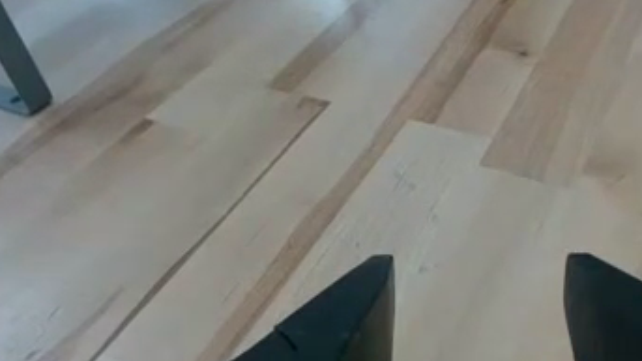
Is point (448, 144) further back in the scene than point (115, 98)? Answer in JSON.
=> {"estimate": false}
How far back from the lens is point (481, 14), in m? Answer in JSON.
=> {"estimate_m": 0.355}
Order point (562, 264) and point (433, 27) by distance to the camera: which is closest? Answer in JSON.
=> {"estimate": "point (562, 264)"}
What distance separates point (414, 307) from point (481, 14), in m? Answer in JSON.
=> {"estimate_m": 0.214}
